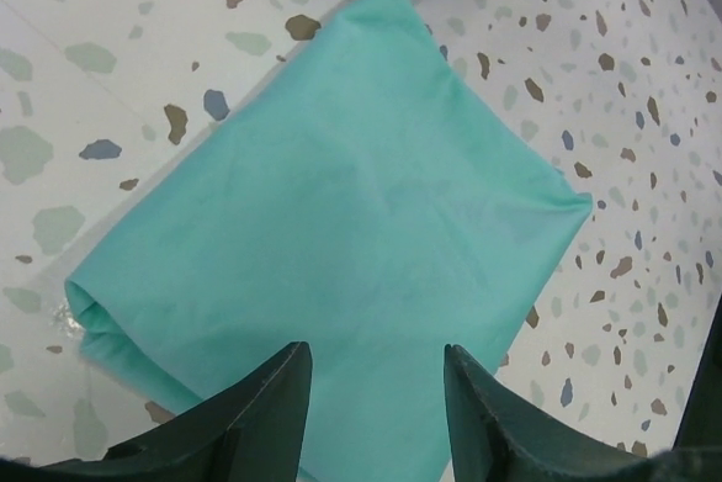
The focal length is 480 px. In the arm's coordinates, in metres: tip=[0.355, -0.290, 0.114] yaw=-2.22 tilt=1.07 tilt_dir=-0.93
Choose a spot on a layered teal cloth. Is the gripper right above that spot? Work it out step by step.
Layered teal cloth: at (365, 217)
Going straight down, the gripper lands at: (287, 352)
Offset right in the picture ≈ 0.034 m
Offset up in the picture ≈ 0.068 m
Picture right, in the arm's axes = (cos(yaw), sin(yaw)) = (cos(-2.22), sin(-2.22)) = (-0.605, -0.797)
Picture up, in the arm's axes = (-sin(yaw), cos(yaw)) = (0.797, -0.605)
Move = offset right × picture right + offset up × picture up = 0.034 × (-0.605, -0.797) + 0.068 × (0.797, -0.605) = (0.034, -0.068) m
Target = tip + move = (0.355, -0.290) + (0.034, -0.068) = (0.389, -0.358) m
Distance to move = √(0.034² + (-0.068)²) = 0.076 m
Lined up (within 0.02 m)? 0.076 ≥ 0.02, so no
